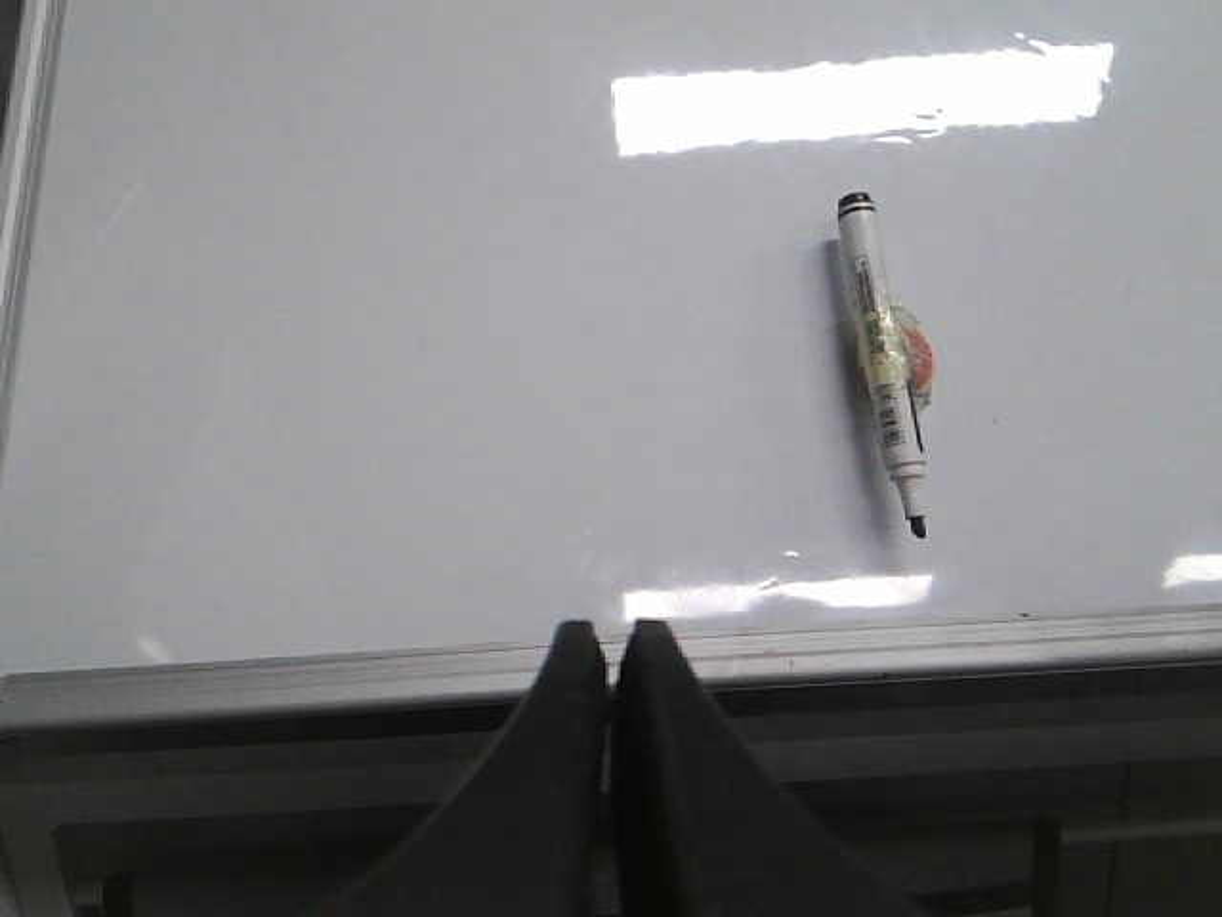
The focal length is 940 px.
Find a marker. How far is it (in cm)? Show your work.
Location: (884, 344)
Edges: (855, 193), (917, 535)
Span in the image = √((917 - 855)² + (535 - 193)²) = 348 px
Actual span ≈ 13.7 cm
Depth = focal length · actual span / span in the image = 940 · 13.7 / 348 = 37.0 cm
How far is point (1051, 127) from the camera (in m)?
0.411
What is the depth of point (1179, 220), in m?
0.400
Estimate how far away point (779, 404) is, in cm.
37.2
